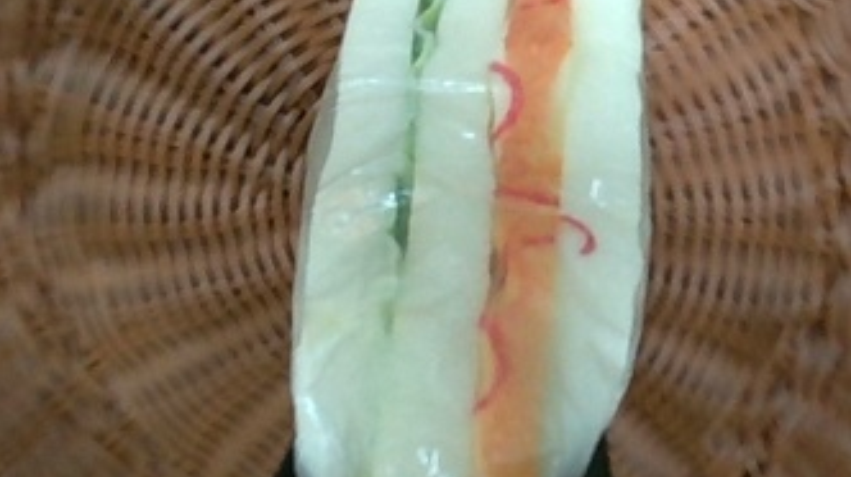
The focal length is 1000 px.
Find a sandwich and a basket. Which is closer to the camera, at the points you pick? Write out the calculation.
Sandwich: pixel (475, 242), depth ≈ 14.3 cm
Basket: pixel (44, 139), depth ≈ 26.4 cm
Comparison: 14.3 < 26.4
Answer: sandwich
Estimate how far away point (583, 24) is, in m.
0.160
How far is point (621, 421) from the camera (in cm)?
27.4
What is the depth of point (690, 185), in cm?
26.0
